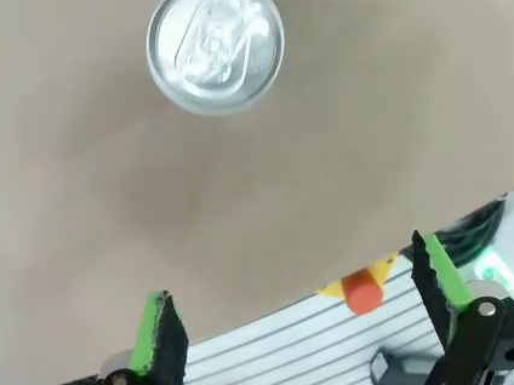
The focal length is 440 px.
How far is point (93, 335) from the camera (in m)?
0.35
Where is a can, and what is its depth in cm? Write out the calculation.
Position in the image: (216, 33)
Endpoints: (147, 44), (283, 44)
Span in the image = 283 - 147 = 136 px
Real span ≈ 5.1 cm
Distance = focal length × real span / span in the image = 440 × 5.1 / 136 = 16.5 cm
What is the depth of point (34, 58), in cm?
27.9
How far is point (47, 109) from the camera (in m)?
0.29
